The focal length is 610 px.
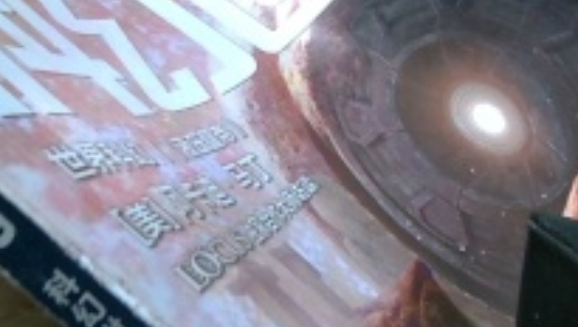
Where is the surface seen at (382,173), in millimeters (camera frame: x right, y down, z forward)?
(20, 2, 131)

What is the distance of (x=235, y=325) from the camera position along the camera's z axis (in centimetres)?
6.6

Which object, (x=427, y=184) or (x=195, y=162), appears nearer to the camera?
(x=195, y=162)

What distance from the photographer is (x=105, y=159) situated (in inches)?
2.98

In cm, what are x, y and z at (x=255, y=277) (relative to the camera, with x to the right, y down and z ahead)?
(-0.4, 1.4, 7.6)

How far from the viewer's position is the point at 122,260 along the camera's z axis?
6.2 cm

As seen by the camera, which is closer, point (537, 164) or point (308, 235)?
point (308, 235)

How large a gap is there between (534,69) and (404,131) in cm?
4.6

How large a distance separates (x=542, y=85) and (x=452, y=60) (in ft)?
0.08

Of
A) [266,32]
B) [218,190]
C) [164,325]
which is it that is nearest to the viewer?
[164,325]

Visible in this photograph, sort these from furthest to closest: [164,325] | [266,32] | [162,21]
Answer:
1. [266,32]
2. [162,21]
3. [164,325]

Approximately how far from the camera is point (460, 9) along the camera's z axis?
161 millimetres

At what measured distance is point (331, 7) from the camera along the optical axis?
0.495 ft

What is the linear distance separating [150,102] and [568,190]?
0.10 meters

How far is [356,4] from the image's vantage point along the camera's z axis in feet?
0.50

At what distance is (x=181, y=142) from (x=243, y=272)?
0.03 metres

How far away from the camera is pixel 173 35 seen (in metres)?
0.11

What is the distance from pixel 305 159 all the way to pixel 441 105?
0.155ft

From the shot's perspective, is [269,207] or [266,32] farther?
[266,32]

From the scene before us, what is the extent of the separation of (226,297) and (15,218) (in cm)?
2.4

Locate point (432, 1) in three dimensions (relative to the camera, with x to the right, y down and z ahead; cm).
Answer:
(3.7, -4.1, 16.0)

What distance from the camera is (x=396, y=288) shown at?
0.10 meters

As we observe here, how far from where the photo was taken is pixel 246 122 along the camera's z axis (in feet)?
0.35
